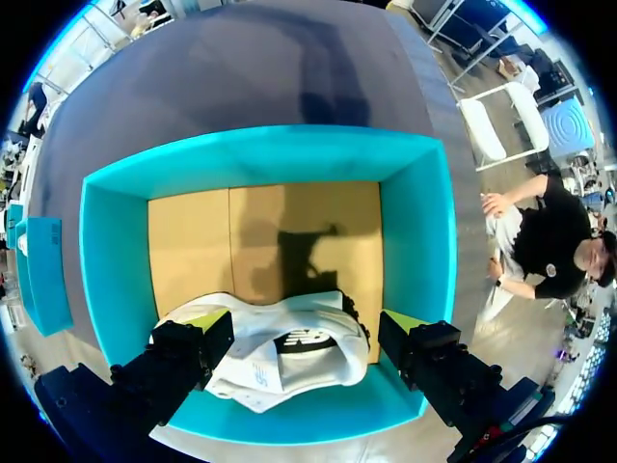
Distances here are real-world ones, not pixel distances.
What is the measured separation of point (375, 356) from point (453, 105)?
534 millimetres

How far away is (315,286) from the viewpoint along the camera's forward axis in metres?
0.27

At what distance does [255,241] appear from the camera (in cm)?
26.1

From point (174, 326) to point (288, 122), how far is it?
28.9 centimetres

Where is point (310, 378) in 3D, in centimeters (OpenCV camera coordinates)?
(0.4, 15.4, 18.2)

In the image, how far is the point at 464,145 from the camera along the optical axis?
0.30 m

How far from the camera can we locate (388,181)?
0.25 m

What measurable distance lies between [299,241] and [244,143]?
0.15 m

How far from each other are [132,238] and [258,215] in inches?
7.59

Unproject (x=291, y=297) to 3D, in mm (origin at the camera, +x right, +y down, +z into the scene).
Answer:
(-20, 81, 262)

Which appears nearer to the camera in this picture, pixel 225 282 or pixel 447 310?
pixel 447 310

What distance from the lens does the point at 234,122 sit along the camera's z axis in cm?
26.3

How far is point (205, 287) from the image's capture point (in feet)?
0.83

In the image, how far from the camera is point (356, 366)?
0.15m

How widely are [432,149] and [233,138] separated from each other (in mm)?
165

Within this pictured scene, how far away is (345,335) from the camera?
0.558 feet

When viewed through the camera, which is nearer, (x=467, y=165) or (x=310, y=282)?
(x=310, y=282)

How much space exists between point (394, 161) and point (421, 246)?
9.1 centimetres

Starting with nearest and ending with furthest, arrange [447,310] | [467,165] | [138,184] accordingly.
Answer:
[447,310]
[138,184]
[467,165]

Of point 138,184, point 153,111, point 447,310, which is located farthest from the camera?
point 153,111

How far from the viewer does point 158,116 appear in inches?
9.91

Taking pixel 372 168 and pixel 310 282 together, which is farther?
pixel 310 282

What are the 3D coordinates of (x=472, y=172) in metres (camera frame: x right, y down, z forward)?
(0.337, -0.130, 0.297)
